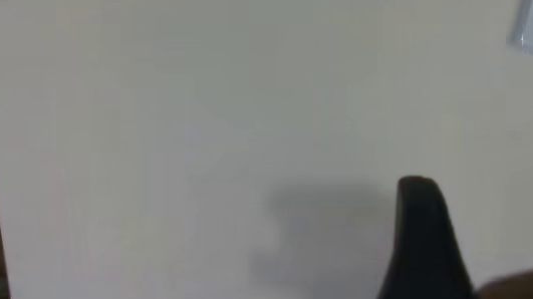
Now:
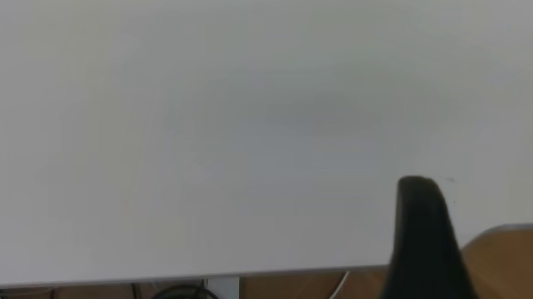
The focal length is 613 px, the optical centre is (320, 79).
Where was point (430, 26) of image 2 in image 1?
[406, 121]
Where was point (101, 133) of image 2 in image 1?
[154, 283]
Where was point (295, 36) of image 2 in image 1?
[292, 156]
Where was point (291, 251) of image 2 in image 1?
out of view
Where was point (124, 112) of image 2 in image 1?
[167, 260]
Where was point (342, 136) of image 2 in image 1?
[351, 243]
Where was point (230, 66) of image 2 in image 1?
[243, 198]
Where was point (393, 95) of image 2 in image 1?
[386, 196]
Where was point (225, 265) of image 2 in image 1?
out of view
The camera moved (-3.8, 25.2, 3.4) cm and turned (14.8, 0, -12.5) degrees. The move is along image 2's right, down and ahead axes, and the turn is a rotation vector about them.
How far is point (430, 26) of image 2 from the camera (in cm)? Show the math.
Same point in image 1: (406, 121)
Lens distortion: small
With the camera's turn undone = (406, 121) rotated by (-14.8, 0, 12.5) degrees = (381, 305)
Disparity in y = 305 - 26 = 279 px
Pixels from centre = 305 - 79 = 226 px
Depth = (focal length * move down - pixels from centre * move ahead) / disparity = (613 * 25.2 - 226 * 3.4) / 279 = (15447.6 - 768.4) / 279 = 14679.2 / 279 = 52.6 cm
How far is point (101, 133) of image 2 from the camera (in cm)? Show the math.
Same point in image 1: (154, 283)
Lens distortion: small
With the camera's turn undone = (154, 283) rotated by (-14.8, 0, 12.5) degrees = (70, 430)
Disparity in y = 430 - 133 = 297 px
Pixels from centre = 430 - 79 = 351 px
Depth = (focal length * move down - pixels from centre * move ahead) / disparity = (613 * 25.2 - 351 * 3.4) / 297 = (15447.6 - 1193.4) / 297 = 14254.2 / 297 = 48.0 cm
